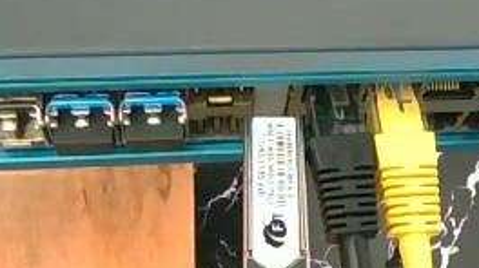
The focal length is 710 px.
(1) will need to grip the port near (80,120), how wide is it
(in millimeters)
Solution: 14mm
